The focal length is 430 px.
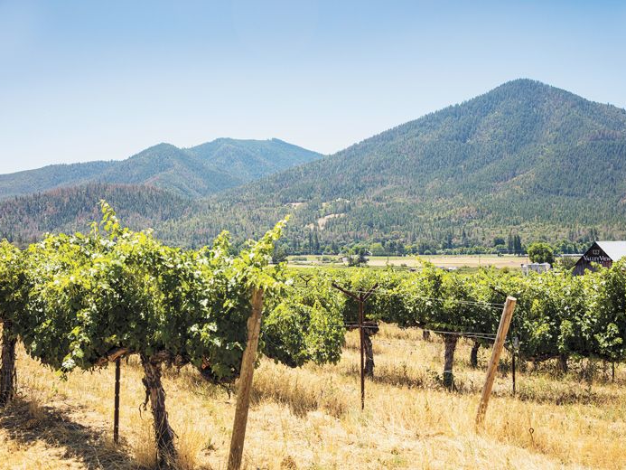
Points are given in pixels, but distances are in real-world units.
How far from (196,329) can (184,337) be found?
54 cm

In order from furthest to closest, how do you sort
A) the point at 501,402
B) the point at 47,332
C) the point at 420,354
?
the point at 420,354
the point at 501,402
the point at 47,332

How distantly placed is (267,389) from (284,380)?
731mm

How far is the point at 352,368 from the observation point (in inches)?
665

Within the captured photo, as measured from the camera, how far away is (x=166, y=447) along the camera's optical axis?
7.31m

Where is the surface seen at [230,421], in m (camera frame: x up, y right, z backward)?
(-4.03, -1.77, -9.36)

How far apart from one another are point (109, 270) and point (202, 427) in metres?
3.81

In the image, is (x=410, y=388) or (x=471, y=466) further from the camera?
(x=410, y=388)

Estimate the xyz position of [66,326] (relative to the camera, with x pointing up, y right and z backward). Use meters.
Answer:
(-1.56, -4.17, -7.43)

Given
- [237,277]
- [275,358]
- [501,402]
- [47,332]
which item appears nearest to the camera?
[237,277]

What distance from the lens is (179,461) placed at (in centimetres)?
703

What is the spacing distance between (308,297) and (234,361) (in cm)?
1257

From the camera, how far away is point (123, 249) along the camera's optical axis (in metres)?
6.69

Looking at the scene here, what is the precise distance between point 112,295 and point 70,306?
800 millimetres

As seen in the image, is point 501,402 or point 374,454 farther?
point 501,402

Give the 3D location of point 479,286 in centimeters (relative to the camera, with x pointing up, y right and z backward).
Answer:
(-180, 584, -1503)

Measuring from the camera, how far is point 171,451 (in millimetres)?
7307

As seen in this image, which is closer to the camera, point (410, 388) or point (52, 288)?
point (52, 288)

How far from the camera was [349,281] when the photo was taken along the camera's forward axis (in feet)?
65.0

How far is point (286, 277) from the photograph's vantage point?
5995 millimetres

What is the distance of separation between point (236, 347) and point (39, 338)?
149 inches

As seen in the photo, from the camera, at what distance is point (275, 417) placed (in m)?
9.83

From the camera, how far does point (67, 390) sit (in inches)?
429
